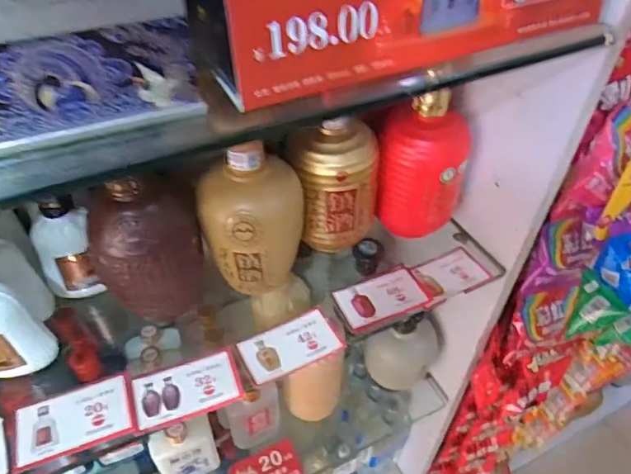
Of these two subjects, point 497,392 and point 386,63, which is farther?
point 497,392

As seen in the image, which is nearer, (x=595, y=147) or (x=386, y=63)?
(x=386, y=63)

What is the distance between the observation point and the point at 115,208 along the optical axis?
393 millimetres

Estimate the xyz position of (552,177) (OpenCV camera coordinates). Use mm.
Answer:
(203, -51, 438)

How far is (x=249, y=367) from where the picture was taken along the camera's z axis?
44.3 cm

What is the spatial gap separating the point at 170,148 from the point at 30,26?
8.1cm

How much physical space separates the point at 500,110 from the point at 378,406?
1.896 ft

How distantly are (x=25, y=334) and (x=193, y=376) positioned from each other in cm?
14.0

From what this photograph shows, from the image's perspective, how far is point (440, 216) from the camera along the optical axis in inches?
21.16

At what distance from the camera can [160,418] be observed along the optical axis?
0.411 metres

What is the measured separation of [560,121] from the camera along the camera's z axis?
1.347 ft

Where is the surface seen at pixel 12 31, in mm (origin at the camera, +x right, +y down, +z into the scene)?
(-123, -83, 207)

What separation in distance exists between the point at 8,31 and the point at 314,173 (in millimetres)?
288

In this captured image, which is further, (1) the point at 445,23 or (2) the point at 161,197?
(2) the point at 161,197

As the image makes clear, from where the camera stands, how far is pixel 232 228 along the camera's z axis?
0.418 meters

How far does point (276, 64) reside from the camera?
255 mm

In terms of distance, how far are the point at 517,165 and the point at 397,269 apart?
0.504ft

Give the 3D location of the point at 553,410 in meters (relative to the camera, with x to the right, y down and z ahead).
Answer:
(0.456, 0.331, 0.978)

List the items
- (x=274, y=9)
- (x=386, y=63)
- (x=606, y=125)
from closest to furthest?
(x=274, y=9), (x=386, y=63), (x=606, y=125)

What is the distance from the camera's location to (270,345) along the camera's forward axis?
1.505 ft

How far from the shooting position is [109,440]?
40.2 cm

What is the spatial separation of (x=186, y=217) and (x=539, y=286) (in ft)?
1.366

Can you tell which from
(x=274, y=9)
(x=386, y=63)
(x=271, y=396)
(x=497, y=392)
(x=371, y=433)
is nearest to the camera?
(x=274, y=9)
